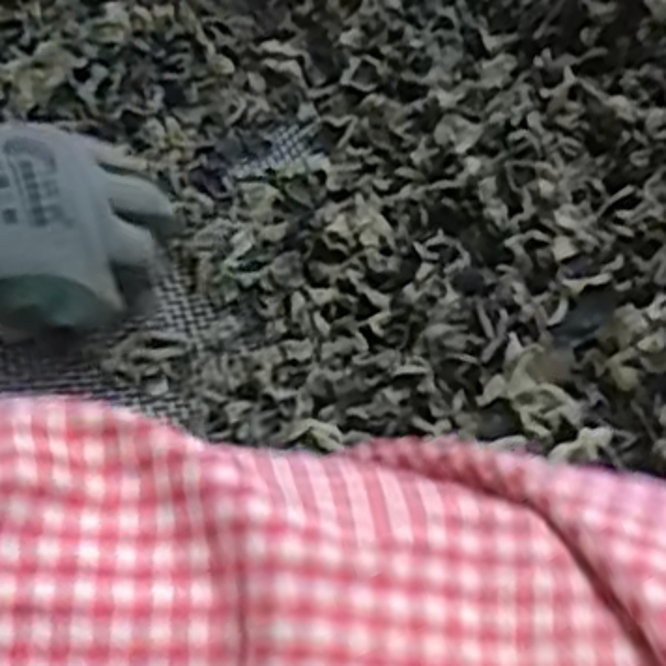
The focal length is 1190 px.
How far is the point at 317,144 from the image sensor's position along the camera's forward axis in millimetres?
700

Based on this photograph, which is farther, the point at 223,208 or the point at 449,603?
the point at 223,208

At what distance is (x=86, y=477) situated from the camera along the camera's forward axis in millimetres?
228

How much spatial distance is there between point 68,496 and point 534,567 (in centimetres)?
8.7

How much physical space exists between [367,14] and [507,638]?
1.958ft

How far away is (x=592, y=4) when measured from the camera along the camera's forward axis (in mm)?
563

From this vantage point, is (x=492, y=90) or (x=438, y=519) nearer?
(x=438, y=519)

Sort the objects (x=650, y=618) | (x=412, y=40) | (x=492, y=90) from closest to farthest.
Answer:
(x=650, y=618) < (x=492, y=90) < (x=412, y=40)

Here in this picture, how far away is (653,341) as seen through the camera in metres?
0.359

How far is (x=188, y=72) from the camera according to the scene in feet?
2.359

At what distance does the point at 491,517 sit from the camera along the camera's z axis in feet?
0.749

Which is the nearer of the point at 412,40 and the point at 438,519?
the point at 438,519

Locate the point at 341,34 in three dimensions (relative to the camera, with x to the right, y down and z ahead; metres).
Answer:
(0.005, -0.189, 0.753)

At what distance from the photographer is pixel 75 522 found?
223mm

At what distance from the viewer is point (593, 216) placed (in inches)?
18.61

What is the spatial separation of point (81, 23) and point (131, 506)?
55.3 centimetres

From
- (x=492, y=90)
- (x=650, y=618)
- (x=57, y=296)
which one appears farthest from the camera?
(x=492, y=90)

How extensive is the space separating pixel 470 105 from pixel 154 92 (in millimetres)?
199

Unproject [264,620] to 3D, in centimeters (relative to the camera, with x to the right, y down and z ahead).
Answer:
(-1.2, 5.0, 20.9)

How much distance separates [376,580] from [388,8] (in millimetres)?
576

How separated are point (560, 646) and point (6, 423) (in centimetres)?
11.1

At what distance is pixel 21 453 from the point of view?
0.223m

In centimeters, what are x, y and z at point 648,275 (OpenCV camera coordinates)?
(11.2, -2.0, 41.9)
